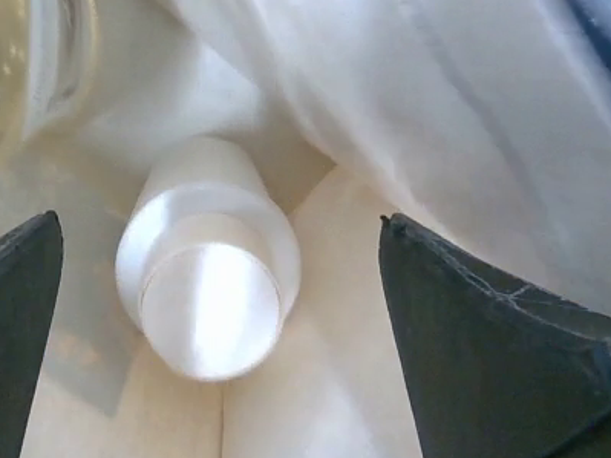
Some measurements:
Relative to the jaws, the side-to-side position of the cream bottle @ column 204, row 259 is 0.2 inches to the left.
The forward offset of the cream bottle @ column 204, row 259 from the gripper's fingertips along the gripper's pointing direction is 0.5 inches.
